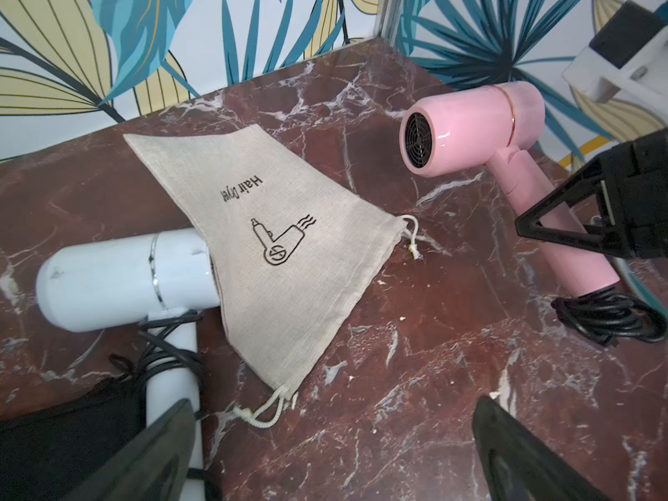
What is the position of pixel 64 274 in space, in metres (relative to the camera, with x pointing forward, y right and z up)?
(0.201, -0.193, -0.016)

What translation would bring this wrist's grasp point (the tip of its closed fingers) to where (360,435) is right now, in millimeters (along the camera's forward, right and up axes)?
(135, 22, -92)

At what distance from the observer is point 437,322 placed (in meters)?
0.286

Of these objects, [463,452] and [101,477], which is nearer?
[101,477]

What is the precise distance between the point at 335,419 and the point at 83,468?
0.181 metres

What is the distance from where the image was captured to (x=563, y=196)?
0.209m

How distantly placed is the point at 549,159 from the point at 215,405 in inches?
21.37

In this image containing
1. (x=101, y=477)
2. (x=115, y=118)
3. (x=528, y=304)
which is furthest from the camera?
(x=115, y=118)

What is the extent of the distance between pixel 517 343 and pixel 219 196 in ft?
1.069

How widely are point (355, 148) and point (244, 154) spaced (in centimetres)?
15.3

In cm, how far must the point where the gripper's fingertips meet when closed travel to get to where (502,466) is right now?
5.1

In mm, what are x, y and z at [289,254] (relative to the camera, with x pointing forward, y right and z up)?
(302, -48, -4)

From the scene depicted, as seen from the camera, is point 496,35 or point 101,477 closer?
point 101,477

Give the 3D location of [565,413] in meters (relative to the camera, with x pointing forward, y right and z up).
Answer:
(0.258, 0.212, -0.140)

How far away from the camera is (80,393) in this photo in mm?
223

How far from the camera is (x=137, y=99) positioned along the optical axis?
39.0 centimetres

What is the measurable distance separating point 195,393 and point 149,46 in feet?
1.330

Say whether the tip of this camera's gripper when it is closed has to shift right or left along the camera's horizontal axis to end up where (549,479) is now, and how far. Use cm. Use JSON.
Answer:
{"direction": "right", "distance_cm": 4.8}

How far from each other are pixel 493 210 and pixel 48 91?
0.559m

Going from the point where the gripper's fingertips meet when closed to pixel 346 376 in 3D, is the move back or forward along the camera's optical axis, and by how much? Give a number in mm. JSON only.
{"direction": "forward", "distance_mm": 156}

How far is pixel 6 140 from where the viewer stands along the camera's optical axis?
0.327 m

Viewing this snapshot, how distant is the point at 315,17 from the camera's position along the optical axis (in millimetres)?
496

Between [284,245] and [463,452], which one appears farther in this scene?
[284,245]

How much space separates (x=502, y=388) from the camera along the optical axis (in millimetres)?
262

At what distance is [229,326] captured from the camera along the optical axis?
25.2 cm

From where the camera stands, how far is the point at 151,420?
190 millimetres

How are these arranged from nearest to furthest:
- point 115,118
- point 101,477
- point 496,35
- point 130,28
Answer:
point 101,477
point 130,28
point 115,118
point 496,35
